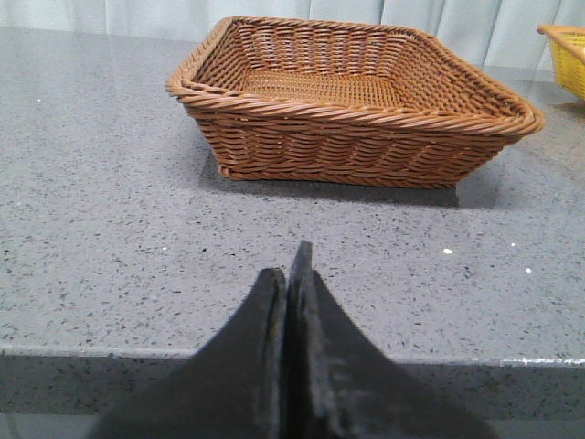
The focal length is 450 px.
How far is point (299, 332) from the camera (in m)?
0.09
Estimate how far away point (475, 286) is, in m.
0.23
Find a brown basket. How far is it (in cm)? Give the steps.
Pixel: (352, 137)
Opposite edges: (170, 94), (540, 112)
Span in the image = sqrt((540 - 170)**2 + (112 - 94)**2) = 370 px
True span ~ 23.1 cm
Distance from the camera = focal length * true span / span in the image = 450 * 23.1 / 370 = 28.1 cm
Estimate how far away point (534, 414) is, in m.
0.20
